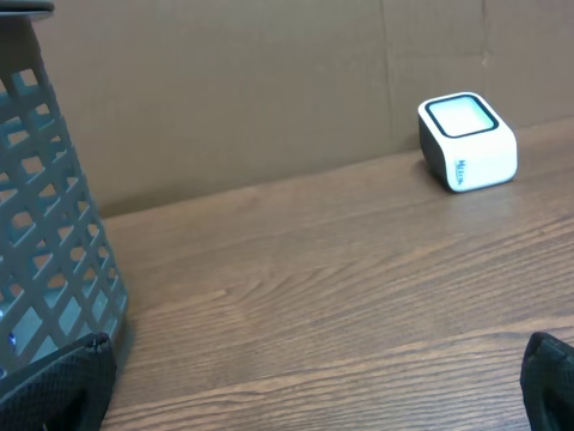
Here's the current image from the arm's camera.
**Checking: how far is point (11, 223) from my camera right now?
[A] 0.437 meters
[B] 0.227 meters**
B

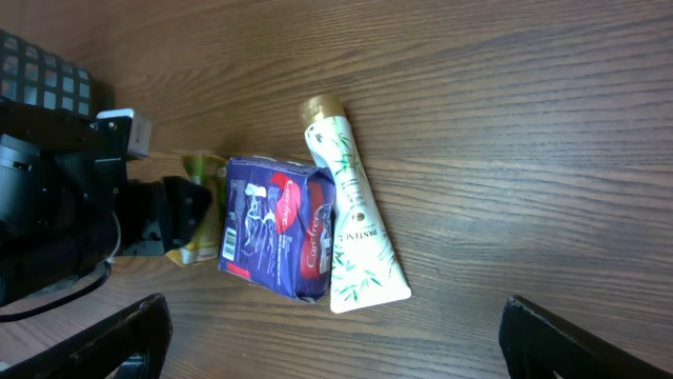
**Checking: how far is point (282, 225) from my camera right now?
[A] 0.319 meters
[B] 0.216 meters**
A

